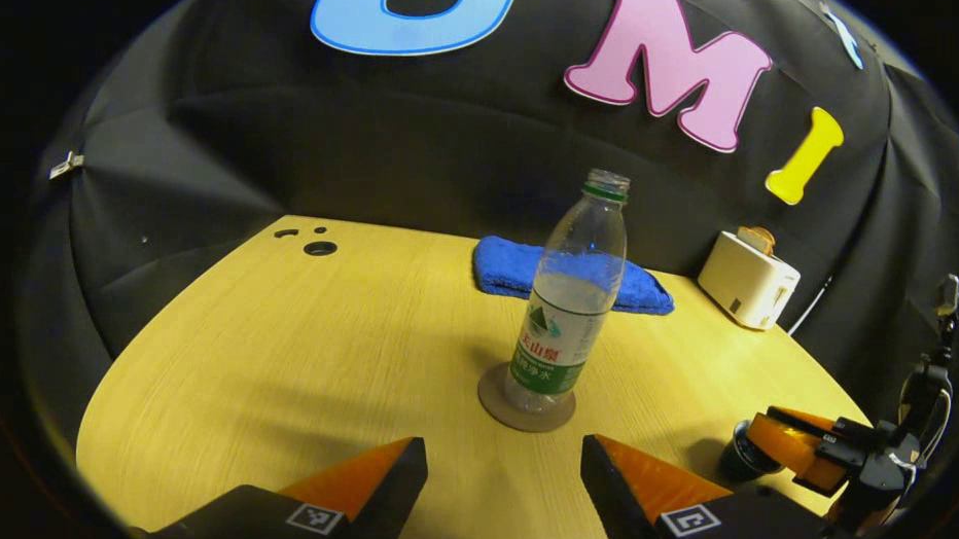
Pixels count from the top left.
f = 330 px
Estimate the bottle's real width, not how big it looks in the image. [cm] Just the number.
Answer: 5.3
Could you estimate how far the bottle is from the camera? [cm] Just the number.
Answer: 19.3
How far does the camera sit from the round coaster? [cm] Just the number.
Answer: 25.1
